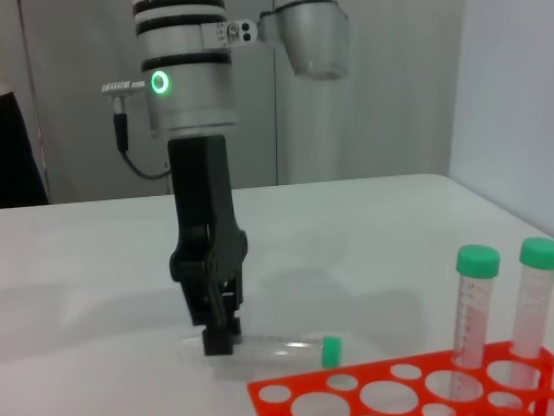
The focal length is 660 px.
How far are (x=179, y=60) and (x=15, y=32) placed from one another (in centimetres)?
117.8

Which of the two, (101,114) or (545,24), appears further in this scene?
(101,114)

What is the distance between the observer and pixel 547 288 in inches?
15.10

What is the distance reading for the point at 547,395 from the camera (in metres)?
0.377

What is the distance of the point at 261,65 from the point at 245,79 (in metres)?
0.051

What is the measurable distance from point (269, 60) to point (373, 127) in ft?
1.792

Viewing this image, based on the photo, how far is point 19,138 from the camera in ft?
3.976

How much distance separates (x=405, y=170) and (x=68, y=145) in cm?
86.8

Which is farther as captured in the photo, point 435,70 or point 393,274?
point 435,70

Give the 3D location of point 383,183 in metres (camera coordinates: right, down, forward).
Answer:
(0.148, -0.034, 0.912)

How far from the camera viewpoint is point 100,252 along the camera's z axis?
70.7 cm

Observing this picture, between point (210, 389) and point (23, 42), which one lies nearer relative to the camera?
point (210, 389)

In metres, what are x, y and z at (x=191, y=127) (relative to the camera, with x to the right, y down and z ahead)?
(-0.053, -0.050, 0.411)

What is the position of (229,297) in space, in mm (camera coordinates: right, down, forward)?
(-34, 64, 472)

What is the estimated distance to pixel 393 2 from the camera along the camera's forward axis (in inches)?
40.40

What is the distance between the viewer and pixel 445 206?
826 mm

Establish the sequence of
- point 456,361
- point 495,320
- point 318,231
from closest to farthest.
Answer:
point 456,361, point 495,320, point 318,231

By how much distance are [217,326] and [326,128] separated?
0.976 metres

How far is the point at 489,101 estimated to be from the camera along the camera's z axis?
81.4 centimetres

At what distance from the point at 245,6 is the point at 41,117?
529 millimetres

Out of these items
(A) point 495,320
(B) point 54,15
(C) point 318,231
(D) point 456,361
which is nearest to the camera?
(D) point 456,361

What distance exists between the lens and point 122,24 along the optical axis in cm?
149.9

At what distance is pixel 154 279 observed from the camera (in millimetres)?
644
